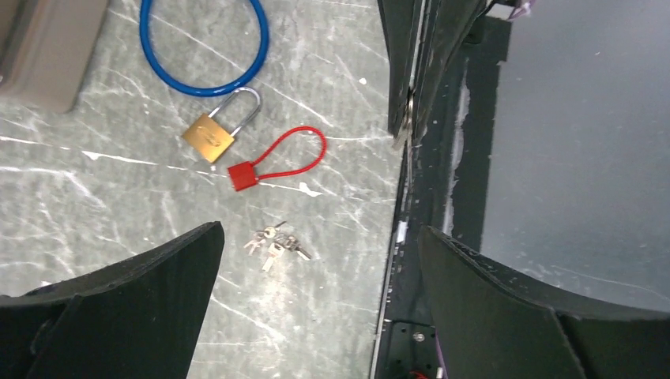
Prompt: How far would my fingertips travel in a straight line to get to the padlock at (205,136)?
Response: 14.2 inches.

